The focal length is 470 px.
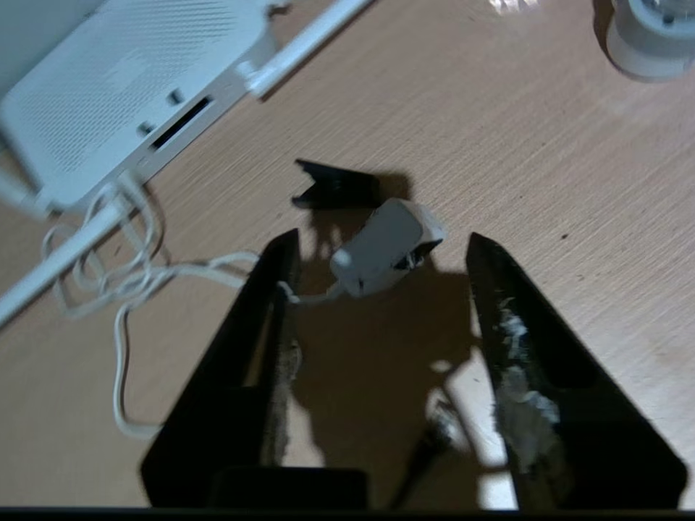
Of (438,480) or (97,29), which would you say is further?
(97,29)

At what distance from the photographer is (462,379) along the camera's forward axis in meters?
0.301

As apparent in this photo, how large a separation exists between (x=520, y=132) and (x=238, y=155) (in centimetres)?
21.6

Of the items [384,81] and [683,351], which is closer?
[683,351]

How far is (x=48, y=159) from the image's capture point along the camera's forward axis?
0.384m

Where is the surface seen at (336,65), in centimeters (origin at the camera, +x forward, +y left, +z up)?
(38.3, 0.9, 15.7)

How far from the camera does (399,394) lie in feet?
1.014

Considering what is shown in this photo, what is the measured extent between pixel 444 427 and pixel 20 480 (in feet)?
1.095

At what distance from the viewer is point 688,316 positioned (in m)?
0.277

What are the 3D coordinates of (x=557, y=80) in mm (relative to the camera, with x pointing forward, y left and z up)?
(334, -148, 126)

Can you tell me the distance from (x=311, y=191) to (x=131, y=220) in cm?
15.9

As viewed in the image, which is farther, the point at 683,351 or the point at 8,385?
the point at 8,385

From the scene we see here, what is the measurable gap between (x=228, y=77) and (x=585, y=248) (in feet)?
0.946

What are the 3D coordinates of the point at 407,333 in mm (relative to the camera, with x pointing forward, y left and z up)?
(318, -40, -50)

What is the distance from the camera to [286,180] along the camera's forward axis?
0.371m

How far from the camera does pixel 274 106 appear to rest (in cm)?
38.6

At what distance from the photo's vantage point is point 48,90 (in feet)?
1.278

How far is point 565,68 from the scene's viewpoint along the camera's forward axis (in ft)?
1.098

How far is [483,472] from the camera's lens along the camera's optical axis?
28.5 centimetres

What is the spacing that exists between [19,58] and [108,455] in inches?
12.09

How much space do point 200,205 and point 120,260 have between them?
0.268 feet
